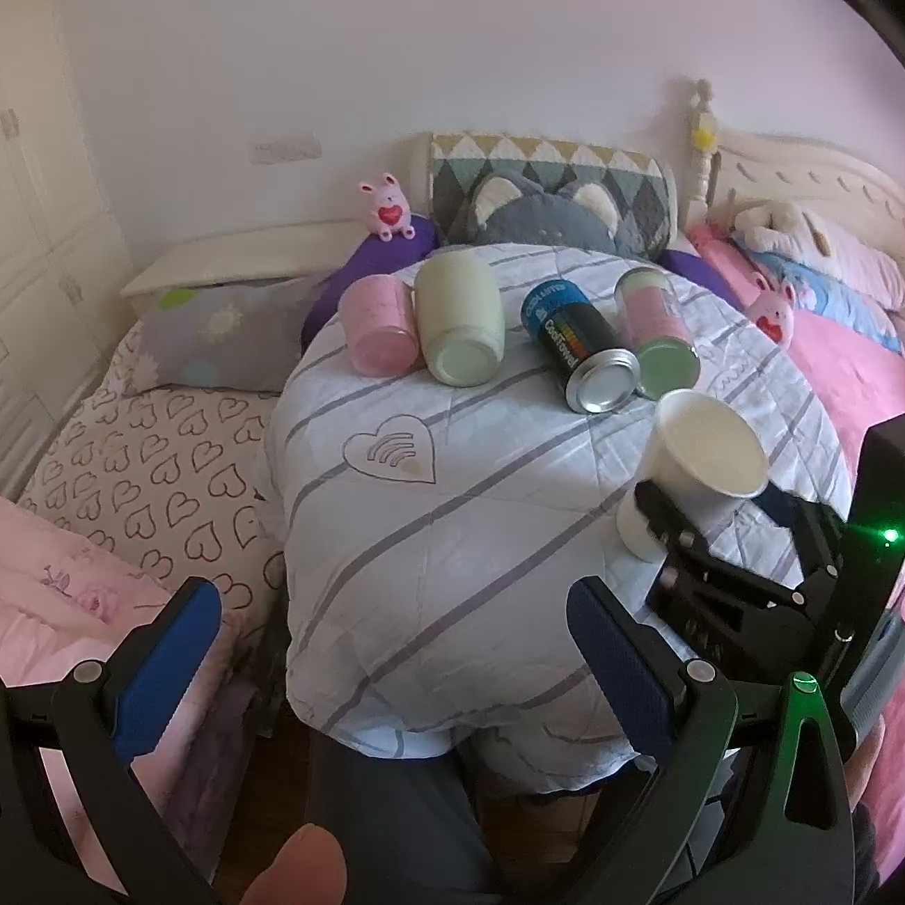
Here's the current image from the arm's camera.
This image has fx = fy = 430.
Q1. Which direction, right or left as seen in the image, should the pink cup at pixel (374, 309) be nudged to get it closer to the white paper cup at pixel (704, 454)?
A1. Right.

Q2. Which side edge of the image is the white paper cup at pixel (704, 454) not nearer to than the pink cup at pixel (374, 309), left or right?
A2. Left.

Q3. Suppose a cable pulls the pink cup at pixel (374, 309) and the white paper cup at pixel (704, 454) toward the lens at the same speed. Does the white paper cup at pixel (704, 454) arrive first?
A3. Yes.

